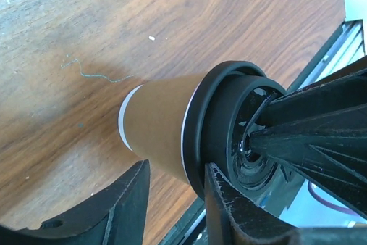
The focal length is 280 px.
- What's the straight-line gap from fingertip to the brown paper cup located at [161, 127]?
A. 1.4 centimetres B. 13.9 centimetres C. 6.4 centimetres D. 3.0 centimetres
- D.
